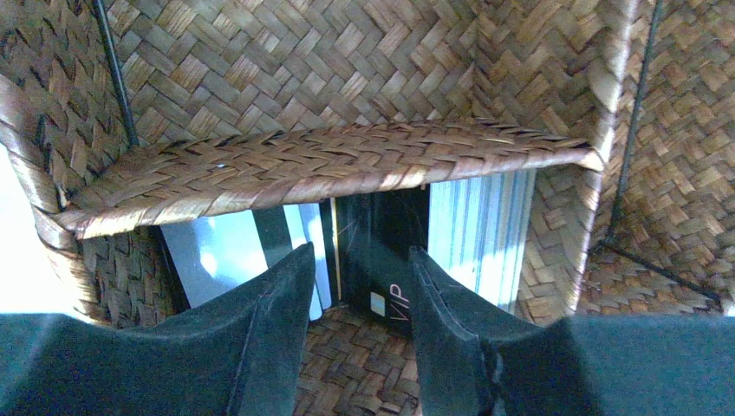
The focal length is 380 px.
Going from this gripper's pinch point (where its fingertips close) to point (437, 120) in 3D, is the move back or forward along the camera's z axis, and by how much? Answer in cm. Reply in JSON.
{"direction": "forward", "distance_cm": 2.2}

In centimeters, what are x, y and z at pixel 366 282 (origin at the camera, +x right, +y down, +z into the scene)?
(-0.4, 3.7, 18.2)

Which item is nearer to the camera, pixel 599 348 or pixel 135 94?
pixel 599 348

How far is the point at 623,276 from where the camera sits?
21.0 cm

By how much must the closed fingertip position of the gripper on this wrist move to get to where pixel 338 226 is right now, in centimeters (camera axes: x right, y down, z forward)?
(-1.1, -0.9, 3.1)

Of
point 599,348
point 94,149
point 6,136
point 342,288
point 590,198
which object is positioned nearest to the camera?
point 599,348

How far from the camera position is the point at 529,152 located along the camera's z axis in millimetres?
114

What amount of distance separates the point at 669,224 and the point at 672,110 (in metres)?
0.059

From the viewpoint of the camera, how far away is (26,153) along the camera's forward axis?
7.1 cm

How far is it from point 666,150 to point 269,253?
20.5 cm

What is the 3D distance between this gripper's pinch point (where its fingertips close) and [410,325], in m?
0.046

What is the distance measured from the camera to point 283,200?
90 millimetres

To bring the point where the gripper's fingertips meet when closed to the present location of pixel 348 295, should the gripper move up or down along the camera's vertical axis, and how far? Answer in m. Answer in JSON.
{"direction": "down", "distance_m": 0.027}

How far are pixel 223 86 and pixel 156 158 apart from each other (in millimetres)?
39

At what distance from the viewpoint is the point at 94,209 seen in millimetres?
83

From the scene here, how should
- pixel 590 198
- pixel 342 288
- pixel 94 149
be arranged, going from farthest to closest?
pixel 342 288 > pixel 590 198 > pixel 94 149

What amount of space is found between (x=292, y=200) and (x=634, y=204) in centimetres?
21.0

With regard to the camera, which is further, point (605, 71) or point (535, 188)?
point (535, 188)

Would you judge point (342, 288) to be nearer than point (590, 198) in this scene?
No

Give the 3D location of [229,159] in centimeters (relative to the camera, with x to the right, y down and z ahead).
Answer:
(-4.6, -1.5, 12.0)

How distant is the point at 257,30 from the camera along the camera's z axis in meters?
0.142

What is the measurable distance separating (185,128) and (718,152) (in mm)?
233

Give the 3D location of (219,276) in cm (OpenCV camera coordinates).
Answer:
(-6.5, 2.9, 15.7)

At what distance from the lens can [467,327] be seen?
71mm

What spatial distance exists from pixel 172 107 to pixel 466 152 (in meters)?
0.110

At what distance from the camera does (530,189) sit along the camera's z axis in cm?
15.1

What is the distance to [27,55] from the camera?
76mm
